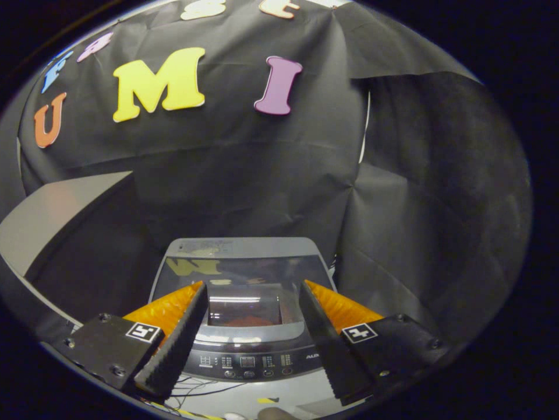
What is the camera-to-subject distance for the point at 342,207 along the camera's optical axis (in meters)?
0.63

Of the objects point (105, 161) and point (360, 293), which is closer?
point (105, 161)

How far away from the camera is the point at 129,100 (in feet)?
0.93

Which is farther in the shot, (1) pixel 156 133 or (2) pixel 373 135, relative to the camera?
(2) pixel 373 135

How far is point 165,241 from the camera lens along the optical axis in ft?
2.02

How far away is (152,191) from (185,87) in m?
0.38

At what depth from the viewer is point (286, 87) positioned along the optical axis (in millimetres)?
419

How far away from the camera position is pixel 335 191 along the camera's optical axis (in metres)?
0.62

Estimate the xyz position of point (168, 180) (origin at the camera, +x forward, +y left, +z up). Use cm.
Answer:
(49.3, 33.4, 10.5)

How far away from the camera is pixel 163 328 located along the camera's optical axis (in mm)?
66

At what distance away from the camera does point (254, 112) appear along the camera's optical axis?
1.497 feet

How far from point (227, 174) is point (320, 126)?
34.1 cm

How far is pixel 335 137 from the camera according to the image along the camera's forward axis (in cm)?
53.2

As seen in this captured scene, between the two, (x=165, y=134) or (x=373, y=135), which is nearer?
(x=165, y=134)

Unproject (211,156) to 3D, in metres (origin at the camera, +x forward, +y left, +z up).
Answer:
(0.498, 0.194, 0.179)

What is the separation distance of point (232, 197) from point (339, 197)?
1.185ft

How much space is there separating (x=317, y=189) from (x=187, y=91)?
1.740 feet
